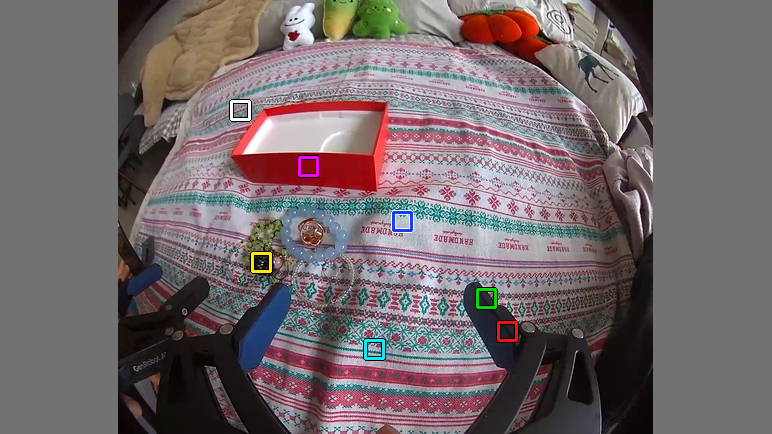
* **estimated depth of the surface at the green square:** 84 mm.
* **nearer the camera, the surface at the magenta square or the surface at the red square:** The surface at the red square.
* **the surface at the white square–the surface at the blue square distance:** 400 mm.
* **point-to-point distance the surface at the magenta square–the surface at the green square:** 200 mm.
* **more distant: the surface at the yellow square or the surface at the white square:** The surface at the white square.
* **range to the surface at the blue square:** 205 mm.
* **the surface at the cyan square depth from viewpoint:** 149 mm.
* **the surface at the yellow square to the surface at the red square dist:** 215 mm.
